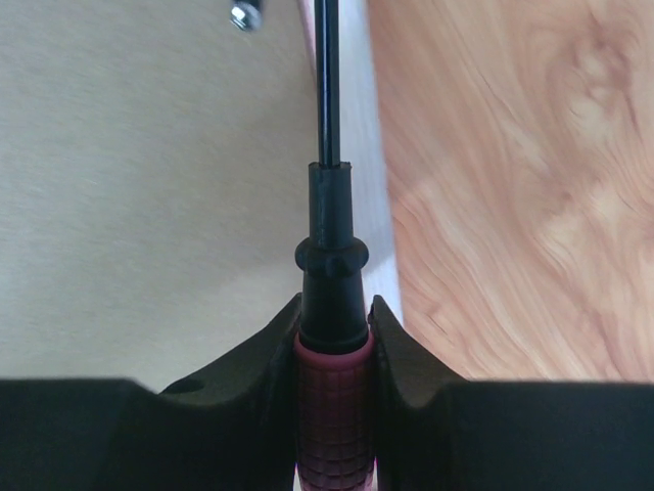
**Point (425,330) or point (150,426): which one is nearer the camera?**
Point (150,426).

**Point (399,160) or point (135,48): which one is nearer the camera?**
Point (135,48).

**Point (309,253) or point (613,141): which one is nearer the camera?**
Point (309,253).

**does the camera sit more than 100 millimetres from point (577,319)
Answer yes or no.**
Yes.

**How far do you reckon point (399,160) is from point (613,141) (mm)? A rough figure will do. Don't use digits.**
Ninety-three millimetres.

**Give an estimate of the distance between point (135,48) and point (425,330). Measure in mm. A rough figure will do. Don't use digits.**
One hundred seventy-five millimetres.

